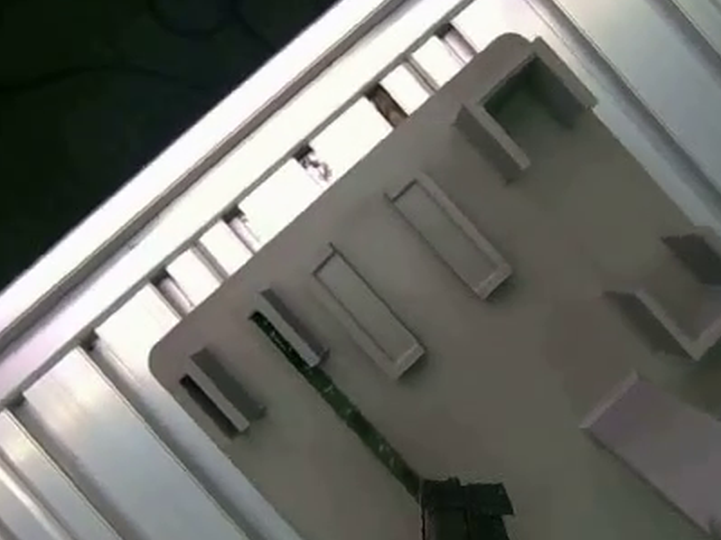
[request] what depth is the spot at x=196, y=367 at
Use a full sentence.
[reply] In this image, the depth of the spot at x=196, y=367 is roughly 277 mm.
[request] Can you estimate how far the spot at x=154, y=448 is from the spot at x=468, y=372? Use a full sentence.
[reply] Between the spot at x=468, y=372 and the spot at x=154, y=448, the distance is 135 mm.
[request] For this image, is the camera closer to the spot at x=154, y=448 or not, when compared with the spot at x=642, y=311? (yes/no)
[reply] no
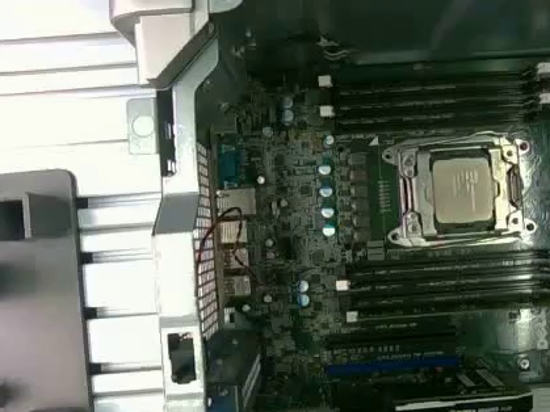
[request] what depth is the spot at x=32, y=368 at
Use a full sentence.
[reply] In this image, the depth of the spot at x=32, y=368 is roughly 379 mm.
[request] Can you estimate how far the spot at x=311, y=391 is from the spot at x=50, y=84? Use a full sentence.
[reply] Between the spot at x=50, y=84 and the spot at x=311, y=391, the distance is 287 mm.
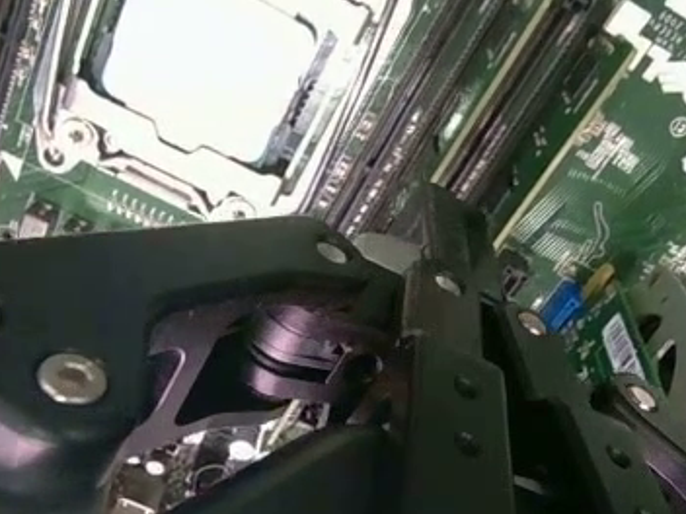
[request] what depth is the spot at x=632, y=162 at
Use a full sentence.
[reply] In this image, the depth of the spot at x=632, y=162 is roughly 196 mm.
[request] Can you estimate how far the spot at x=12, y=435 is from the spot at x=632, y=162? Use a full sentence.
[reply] Between the spot at x=632, y=162 and the spot at x=12, y=435, the distance is 169 mm.
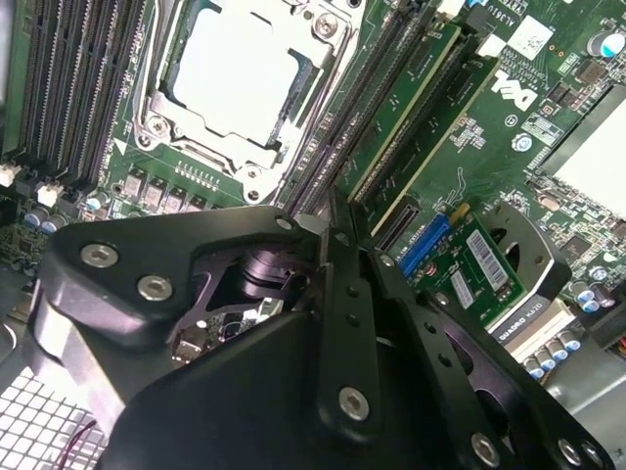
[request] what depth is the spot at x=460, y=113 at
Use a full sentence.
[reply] In this image, the depth of the spot at x=460, y=113 is roughly 135 mm.
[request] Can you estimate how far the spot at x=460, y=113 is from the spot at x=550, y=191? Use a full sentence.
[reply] Between the spot at x=550, y=191 and the spot at x=460, y=113, the distance is 77 mm.
